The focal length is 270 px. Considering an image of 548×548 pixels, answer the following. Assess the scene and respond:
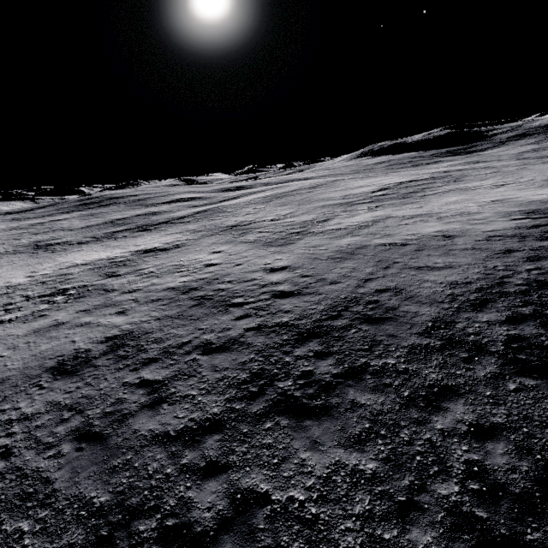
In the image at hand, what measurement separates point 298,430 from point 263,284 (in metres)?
8.07

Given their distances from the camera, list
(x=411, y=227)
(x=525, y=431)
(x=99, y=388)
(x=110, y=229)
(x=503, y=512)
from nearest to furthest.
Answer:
1. (x=503, y=512)
2. (x=525, y=431)
3. (x=99, y=388)
4. (x=411, y=227)
5. (x=110, y=229)

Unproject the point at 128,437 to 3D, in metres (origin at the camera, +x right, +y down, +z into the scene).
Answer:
(-3.85, 4.32, 7.22)

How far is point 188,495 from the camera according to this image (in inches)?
228

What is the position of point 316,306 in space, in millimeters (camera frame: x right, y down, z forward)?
(1702, 1323, 11000)

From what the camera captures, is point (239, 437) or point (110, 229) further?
point (110, 229)

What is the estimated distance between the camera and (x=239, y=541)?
4.97 metres

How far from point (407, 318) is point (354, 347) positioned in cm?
221

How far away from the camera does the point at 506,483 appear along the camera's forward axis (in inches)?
195

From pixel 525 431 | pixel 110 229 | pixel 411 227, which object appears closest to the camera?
pixel 525 431

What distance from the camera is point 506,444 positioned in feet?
17.9

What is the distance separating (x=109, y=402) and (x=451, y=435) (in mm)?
9279

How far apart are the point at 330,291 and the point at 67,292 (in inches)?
729

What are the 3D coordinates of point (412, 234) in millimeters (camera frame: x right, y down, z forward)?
(7882, -2269, 15617)

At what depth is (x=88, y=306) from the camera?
15.8 m

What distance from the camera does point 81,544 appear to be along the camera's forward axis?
5.37 metres

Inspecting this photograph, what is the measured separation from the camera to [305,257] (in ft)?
52.5

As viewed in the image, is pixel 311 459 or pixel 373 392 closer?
pixel 311 459

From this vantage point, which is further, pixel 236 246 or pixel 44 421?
pixel 236 246

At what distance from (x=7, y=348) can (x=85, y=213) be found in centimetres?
7769

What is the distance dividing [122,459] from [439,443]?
7.34 metres

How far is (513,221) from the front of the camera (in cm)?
1435

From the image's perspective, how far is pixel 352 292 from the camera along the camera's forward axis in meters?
11.4
